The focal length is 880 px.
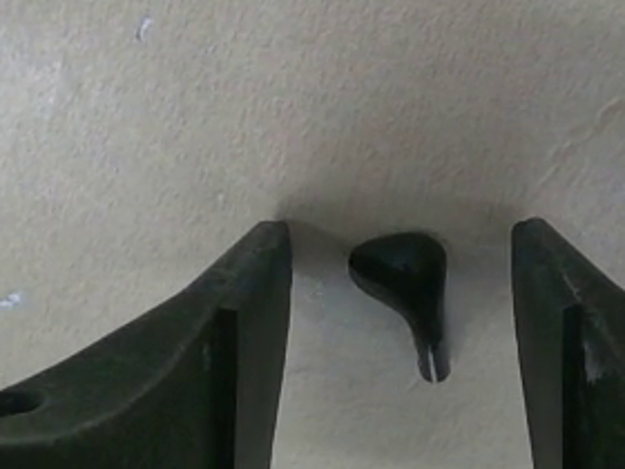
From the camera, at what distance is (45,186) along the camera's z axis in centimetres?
15.3

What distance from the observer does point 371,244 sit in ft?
0.506

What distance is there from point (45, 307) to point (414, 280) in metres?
0.066

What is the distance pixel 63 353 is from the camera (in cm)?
17.0

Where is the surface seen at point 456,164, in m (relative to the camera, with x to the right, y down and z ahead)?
(0.024, -0.012, 0.146)

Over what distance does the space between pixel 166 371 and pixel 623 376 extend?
43 mm

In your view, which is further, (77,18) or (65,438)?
(77,18)

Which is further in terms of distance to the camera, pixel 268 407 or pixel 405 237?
pixel 405 237

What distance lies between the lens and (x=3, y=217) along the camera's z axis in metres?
0.156

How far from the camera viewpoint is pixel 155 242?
157 millimetres

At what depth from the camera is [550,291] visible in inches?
4.22

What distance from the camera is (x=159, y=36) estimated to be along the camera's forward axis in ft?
0.453

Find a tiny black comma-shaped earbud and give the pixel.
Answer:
(400, 275)

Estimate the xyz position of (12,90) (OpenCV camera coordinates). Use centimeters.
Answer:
(-4.8, -2.3, 14.4)

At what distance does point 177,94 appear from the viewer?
14.3cm

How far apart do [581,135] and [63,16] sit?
0.279 feet

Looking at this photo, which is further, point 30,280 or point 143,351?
point 30,280

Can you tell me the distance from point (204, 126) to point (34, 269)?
0.042 m
